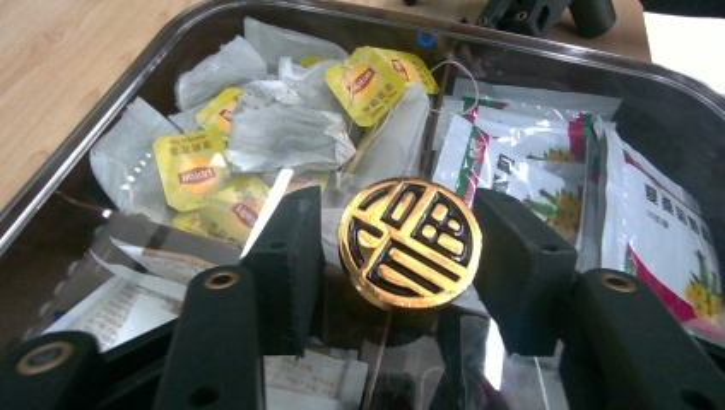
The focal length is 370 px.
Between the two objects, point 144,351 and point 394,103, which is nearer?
point 144,351

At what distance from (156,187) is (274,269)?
97 mm

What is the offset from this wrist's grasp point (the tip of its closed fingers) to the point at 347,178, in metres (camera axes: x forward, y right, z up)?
(0.038, -0.016, 0.017)

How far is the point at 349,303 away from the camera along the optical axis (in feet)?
0.37

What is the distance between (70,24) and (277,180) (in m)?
0.24

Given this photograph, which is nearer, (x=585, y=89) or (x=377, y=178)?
(x=377, y=178)

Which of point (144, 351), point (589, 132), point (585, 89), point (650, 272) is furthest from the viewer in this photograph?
point (585, 89)

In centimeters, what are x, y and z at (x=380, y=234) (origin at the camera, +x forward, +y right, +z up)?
(7.7, 0.4, -0.6)

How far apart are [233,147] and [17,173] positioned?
151 mm

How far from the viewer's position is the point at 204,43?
0.582ft

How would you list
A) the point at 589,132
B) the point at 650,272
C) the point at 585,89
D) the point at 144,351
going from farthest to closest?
the point at 585,89 → the point at 589,132 → the point at 650,272 → the point at 144,351

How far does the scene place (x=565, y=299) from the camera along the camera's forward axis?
74mm

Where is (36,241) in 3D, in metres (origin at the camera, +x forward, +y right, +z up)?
(0.125, -0.110, -0.013)

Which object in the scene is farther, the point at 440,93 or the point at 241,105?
the point at 440,93

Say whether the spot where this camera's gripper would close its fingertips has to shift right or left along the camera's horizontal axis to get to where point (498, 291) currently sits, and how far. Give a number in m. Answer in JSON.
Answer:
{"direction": "right", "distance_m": 0.021}

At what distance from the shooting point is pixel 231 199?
5.66 inches

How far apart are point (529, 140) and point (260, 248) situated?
14.1 cm

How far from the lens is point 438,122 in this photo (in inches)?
5.68

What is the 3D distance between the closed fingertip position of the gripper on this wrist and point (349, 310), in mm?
30

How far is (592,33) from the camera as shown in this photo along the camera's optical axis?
0.26m

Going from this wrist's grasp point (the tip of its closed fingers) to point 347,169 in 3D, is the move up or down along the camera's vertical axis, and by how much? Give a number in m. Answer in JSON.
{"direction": "up", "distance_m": 0.021}

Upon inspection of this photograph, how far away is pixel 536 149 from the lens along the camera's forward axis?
0.545ft

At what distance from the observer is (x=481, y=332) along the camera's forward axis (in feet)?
0.37

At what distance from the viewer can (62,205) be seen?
0.13 m

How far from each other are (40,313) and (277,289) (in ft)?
0.39

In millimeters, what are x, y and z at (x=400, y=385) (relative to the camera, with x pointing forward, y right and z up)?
(116, 13, -57)
